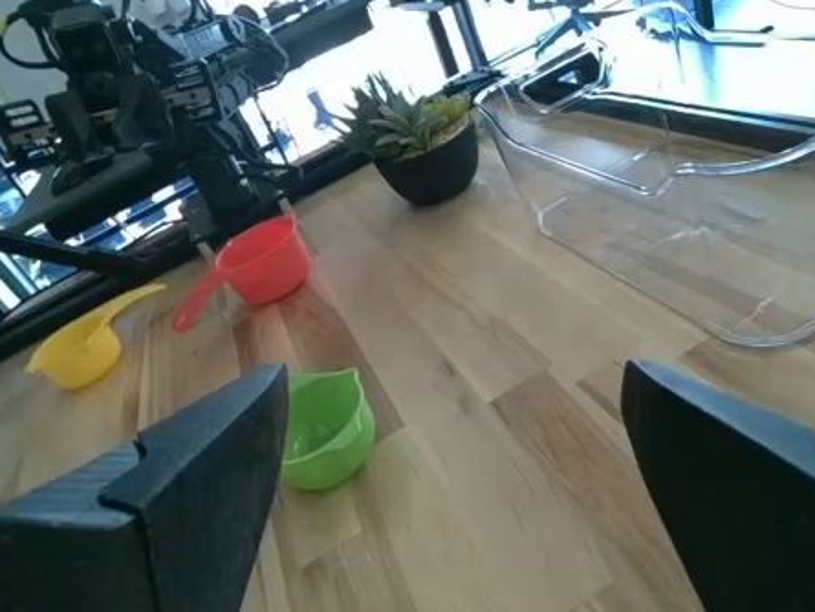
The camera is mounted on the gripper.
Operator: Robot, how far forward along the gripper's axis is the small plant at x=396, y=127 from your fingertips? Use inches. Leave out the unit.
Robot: 17.5
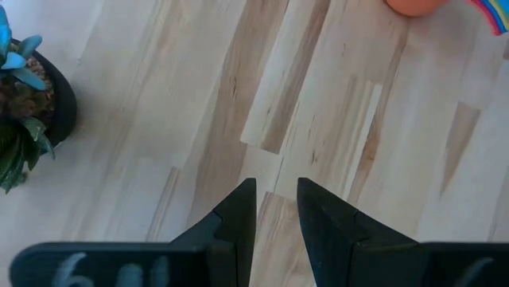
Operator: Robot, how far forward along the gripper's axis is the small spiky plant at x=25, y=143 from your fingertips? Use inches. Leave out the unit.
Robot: 2.7
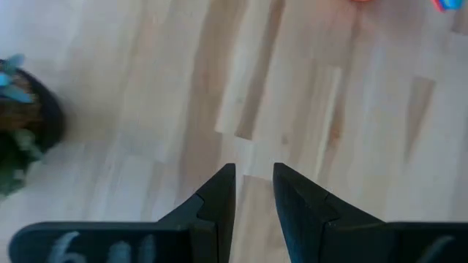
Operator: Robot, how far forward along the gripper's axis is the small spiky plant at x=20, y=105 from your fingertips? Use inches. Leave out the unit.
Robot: 3.1
